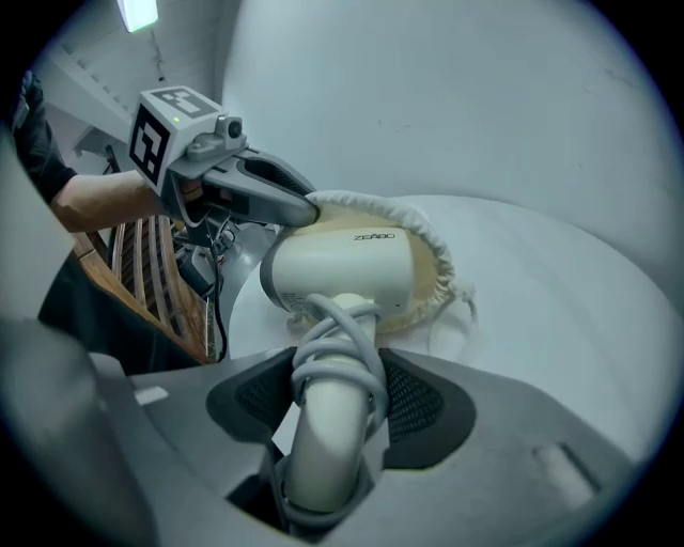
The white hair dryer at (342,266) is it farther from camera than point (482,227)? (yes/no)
no
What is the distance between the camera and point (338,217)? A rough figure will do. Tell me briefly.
About 0.13 m.
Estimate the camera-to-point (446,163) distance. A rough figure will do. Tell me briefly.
0.32 m.
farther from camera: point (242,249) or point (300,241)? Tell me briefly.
Point (242,249) is farther.
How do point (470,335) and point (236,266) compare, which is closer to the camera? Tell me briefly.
It's point (470,335).
